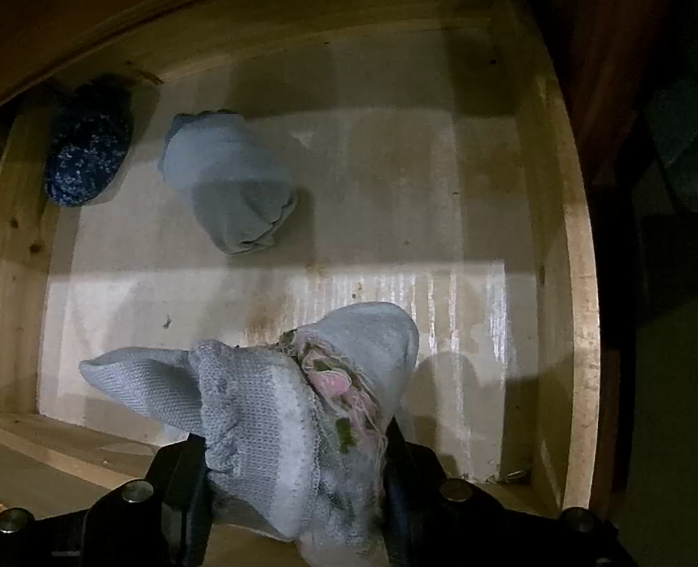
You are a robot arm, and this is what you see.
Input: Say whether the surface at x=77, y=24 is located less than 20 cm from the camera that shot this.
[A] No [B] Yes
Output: [B] Yes
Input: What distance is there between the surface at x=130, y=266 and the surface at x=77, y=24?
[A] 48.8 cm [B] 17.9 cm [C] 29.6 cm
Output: [B] 17.9 cm
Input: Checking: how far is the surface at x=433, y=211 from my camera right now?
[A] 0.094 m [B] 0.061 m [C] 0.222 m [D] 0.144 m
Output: [C] 0.222 m
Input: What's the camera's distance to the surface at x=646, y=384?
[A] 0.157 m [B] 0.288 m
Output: [B] 0.288 m
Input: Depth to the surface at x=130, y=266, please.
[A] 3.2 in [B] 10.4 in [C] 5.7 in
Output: [B] 10.4 in
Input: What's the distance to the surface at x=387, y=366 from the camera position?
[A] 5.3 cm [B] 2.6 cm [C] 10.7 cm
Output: [C] 10.7 cm
